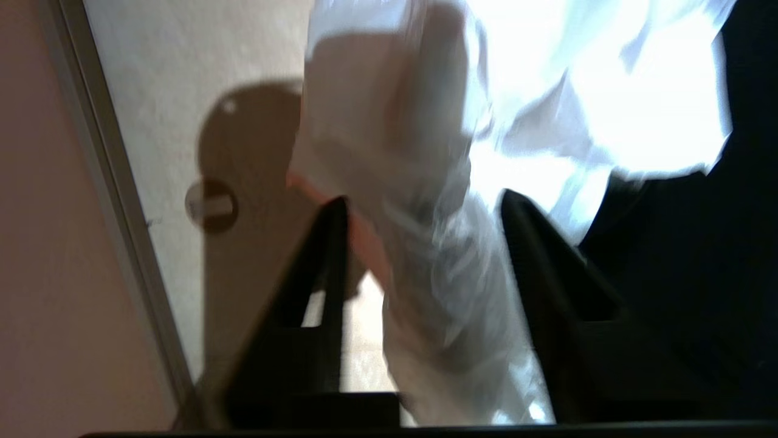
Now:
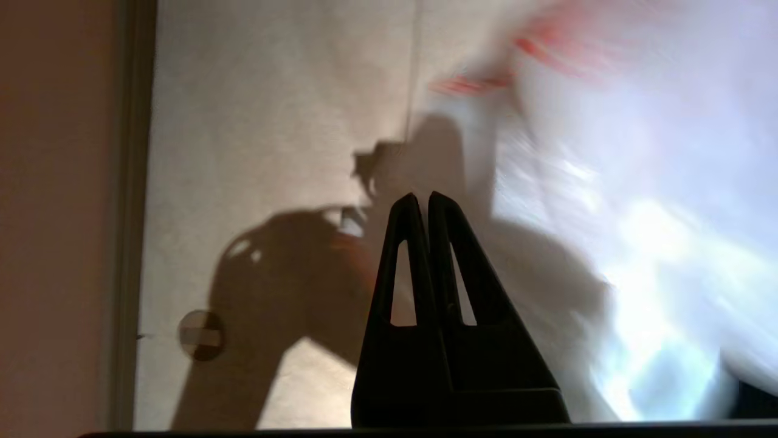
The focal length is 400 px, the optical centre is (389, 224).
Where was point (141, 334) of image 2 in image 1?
[149, 222]
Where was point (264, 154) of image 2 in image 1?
out of view
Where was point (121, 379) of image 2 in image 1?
[142, 268]
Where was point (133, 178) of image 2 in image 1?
[80, 45]
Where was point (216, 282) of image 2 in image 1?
[210, 146]
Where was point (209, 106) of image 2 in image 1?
out of view
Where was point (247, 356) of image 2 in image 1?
[264, 216]
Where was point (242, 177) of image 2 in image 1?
[205, 18]
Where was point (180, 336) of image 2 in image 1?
[189, 213]
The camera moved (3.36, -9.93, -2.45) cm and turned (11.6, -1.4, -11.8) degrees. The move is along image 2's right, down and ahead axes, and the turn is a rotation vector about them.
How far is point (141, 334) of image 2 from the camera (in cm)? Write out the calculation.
Same point in image 1: (149, 222)
Lens distortion: small
Without the rotation = (149, 222) rotated by (-11.6, 1.4, 11.8) degrees = (158, 255)
Parallax in y = 255 - 334 = -79 px
Pixels from centre = 255 - 224 = 31 px
Depth = (focal length · move down - pixels from centre · move ahead) / parallax = (400 · (-9.93) - 31 · (-2.45)) / (-79) = (-3972 - (-75.95)) / (-79) = -3896.05 / (-79) = 49.3 cm
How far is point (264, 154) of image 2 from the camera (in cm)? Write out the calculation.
Same point in image 1: out of view, so can't triangulate
Depth ≈ 45.4 cm
